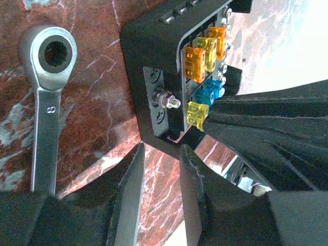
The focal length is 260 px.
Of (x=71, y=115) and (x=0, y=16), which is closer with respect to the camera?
(x=0, y=16)

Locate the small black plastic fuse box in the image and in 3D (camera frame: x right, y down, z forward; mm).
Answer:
(156,43), at (-3, -34, 109)

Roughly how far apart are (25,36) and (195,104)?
97mm

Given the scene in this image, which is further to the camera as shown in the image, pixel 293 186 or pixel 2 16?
pixel 293 186

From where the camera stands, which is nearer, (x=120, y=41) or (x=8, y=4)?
(x=8, y=4)

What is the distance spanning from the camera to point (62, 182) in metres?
0.12

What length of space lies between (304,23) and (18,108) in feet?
2.23

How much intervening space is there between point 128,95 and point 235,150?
7.0 cm

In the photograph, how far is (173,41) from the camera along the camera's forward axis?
104 millimetres

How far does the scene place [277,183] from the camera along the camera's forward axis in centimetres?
14.3

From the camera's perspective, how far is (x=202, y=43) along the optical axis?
0.13m

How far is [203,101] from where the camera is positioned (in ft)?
0.52

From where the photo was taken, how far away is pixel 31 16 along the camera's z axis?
83mm

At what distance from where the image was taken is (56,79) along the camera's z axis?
0.299ft

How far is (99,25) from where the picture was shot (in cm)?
10.8

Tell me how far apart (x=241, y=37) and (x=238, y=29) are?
0.02m

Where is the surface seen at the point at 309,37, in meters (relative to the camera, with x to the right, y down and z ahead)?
(0.356, -0.209, 0.620)

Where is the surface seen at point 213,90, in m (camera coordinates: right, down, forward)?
(0.031, -0.020, 0.160)
